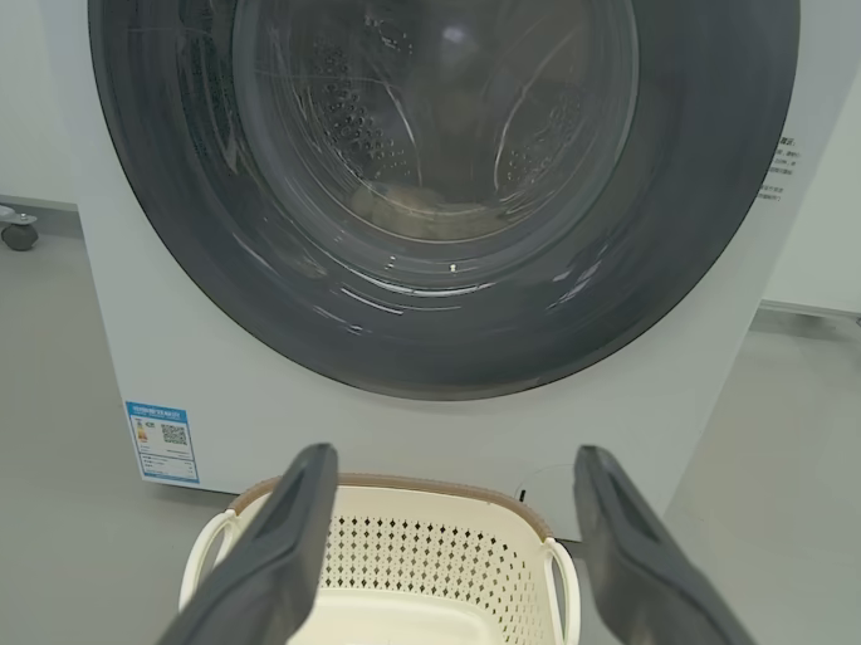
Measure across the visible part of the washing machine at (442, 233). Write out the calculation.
True size ≈ 59.0 cm
Edge pixels: (84, 233), (787, 233)
Apparent size = 787 − 84 = 703 px
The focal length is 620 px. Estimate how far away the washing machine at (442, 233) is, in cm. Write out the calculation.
Distance from the camera = focal length × true size ÷ apparent size = 620 × 59.0 ÷ 703 = 52.0 cm
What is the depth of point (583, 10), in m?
0.418
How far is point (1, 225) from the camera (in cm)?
130.4
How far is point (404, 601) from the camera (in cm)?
62.8
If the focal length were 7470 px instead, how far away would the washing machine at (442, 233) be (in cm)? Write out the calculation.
Distance from the camera = focal length × true size ÷ apparent size = 7470 × 59.0 ÷ 703 = 626.9 cm
